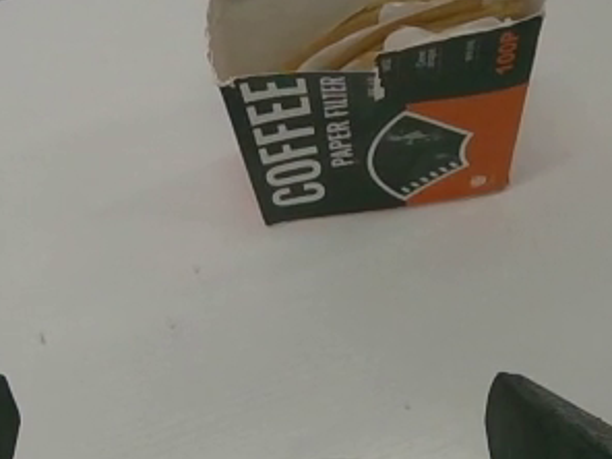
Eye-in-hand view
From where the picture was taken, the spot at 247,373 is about 40.8 cm away.
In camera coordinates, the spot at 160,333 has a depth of 42.2 cm.
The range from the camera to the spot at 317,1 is 35.9 cm.
